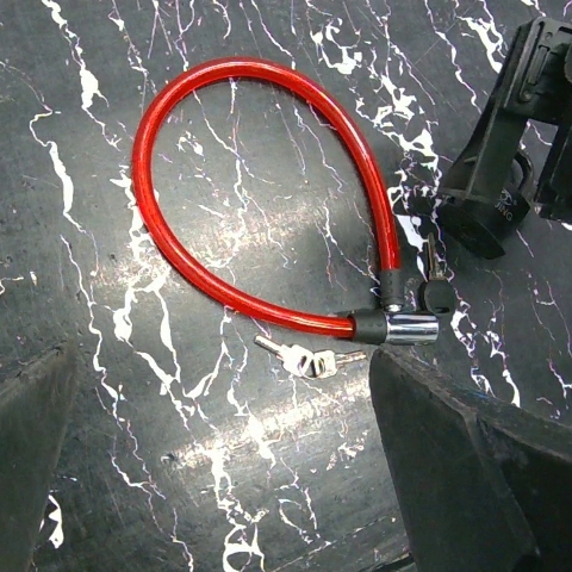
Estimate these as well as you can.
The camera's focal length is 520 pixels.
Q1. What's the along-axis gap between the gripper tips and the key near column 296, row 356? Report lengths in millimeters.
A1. around 107 mm

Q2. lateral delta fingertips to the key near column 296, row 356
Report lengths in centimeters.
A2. right by 4.8 cm

